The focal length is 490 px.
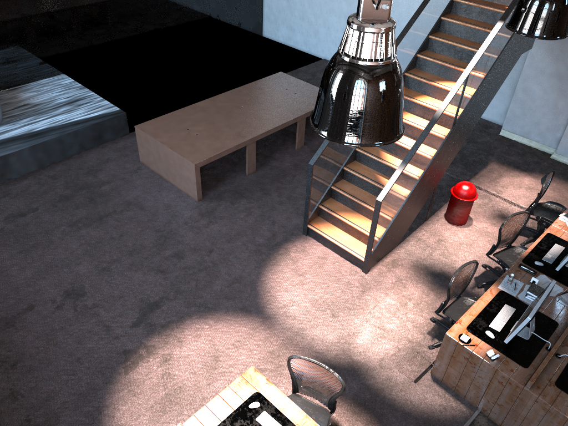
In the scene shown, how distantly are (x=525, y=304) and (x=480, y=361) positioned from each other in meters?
1.05

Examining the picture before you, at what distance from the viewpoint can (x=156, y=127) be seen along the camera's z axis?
8.44m

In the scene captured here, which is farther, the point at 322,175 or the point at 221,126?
the point at 221,126

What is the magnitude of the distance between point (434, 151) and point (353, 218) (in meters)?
1.47

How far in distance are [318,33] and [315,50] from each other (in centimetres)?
45

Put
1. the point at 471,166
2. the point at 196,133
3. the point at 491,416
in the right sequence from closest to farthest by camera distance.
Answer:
1. the point at 491,416
2. the point at 196,133
3. the point at 471,166

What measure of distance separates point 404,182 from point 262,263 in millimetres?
2257

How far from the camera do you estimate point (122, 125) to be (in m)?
9.46

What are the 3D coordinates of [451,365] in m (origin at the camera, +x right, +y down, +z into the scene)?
(1.83, 1.66, 5.37)

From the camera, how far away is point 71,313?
6159mm

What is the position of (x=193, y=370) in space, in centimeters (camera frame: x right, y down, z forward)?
(-102, 179, 559)

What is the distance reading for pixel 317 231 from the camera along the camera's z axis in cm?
728

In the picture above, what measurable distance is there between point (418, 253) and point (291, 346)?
2.57 m

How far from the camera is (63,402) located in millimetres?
5229

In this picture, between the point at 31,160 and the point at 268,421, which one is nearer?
the point at 268,421

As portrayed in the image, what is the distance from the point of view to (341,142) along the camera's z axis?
2146mm

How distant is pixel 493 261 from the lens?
23.7ft

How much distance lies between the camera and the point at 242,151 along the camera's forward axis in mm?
9354

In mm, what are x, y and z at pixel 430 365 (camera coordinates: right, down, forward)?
(1707, 1785, 5746)

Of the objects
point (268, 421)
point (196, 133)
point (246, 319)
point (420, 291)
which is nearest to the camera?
point (268, 421)

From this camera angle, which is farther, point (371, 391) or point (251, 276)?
point (251, 276)

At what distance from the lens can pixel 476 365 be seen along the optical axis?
511cm

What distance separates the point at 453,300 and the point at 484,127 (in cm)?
531
